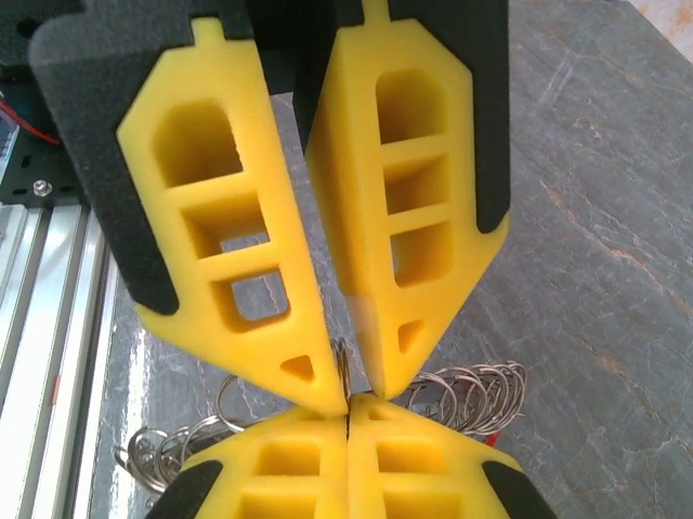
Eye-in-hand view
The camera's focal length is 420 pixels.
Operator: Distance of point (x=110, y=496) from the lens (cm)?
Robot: 24.5
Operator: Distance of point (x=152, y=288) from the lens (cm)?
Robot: 6.0
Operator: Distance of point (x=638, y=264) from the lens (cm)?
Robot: 37.5
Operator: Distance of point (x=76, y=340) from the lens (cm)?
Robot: 29.3
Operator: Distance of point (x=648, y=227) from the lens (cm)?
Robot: 40.0
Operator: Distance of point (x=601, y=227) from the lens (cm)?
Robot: 39.4
